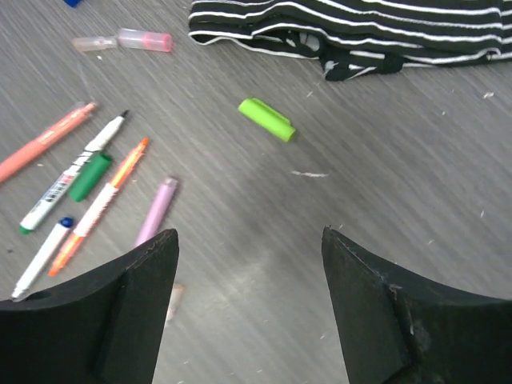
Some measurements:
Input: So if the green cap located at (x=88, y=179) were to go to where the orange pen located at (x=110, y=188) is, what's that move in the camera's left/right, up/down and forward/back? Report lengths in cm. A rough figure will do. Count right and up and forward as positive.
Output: 2, -1, 0
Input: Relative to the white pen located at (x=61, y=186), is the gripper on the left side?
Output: No.
